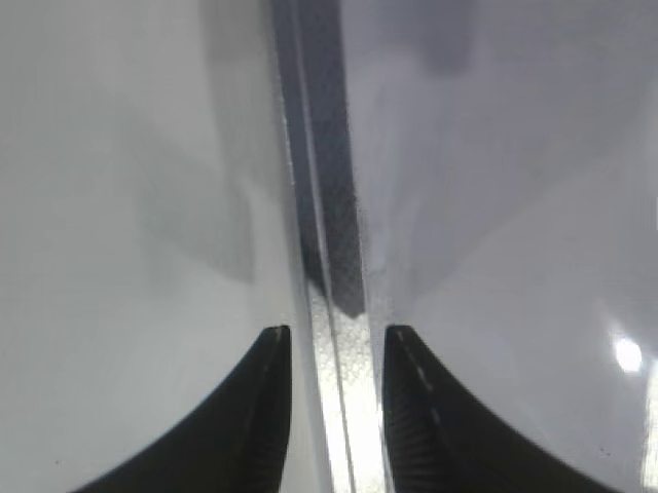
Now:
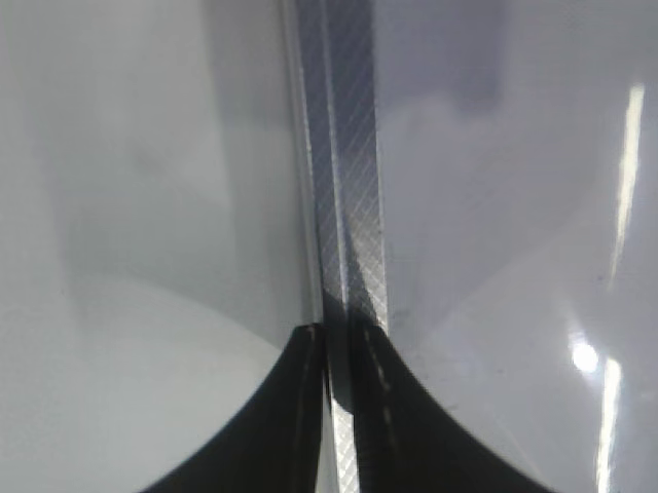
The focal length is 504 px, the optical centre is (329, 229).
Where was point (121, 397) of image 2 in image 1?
[137, 352]
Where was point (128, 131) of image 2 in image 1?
[135, 116]
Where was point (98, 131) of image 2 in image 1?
[110, 117]
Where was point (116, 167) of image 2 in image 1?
[127, 148]
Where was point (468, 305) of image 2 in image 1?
[450, 272]
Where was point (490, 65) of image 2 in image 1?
[459, 48]
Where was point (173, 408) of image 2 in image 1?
[182, 362]
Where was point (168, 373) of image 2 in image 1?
[177, 331]
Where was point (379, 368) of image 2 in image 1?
on the gripper
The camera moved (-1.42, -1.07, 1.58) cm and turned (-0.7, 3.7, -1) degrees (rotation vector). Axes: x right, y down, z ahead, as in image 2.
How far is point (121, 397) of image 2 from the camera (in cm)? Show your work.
Same point in image 1: (137, 352)
Lens distortion: small
Without the rotation = (137, 352) rotated by (0.7, -3.7, 1) degrees = (97, 345)
Shift in y = 345 − 397 = -52 px
Pixels from centre = 345 − 229 = 116 px
Depth = (focal length × move down − pixels from centre × move ahead) ÷ shift = (504 × (-1.07) − 116 × 1.58) ÷ (-52) = (-539.28 − 183.28) ÷ (-52) = -722.56 ÷ (-52) = 13.9 cm
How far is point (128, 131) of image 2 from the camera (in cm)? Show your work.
Same point in image 1: (135, 116)
Lens distortion: small
Without the rotation = (135, 116) rotated by (0.7, -3.7, 1) degrees = (98, 103)
Shift in x = 98 − 128 = -30 px
Pixels from centre = 98 − 329 = -231 px
Depth = (focal length × move right − pixels from centre × move ahead) ÷ shift = (504 × (-1.42) − (-231) × 1.58) ÷ (-30) = (-715.68 − (-364.98)) ÷ (-30) = -350.7 ÷ (-30) = 11.7 cm
